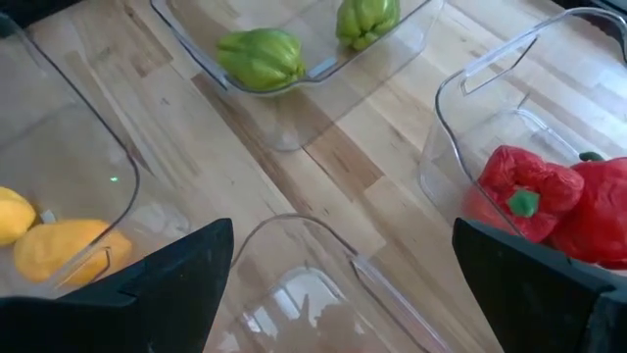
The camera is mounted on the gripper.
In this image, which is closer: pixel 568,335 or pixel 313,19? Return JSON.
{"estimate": "pixel 568,335"}
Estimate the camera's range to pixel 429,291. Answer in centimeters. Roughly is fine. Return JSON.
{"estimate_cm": 26}
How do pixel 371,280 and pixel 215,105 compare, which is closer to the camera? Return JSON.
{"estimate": "pixel 371,280"}
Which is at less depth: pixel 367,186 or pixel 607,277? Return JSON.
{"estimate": "pixel 607,277"}
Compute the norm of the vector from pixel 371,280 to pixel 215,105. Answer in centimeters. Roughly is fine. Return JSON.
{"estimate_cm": 24}
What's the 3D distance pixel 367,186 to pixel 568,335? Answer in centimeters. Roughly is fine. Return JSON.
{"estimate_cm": 24}
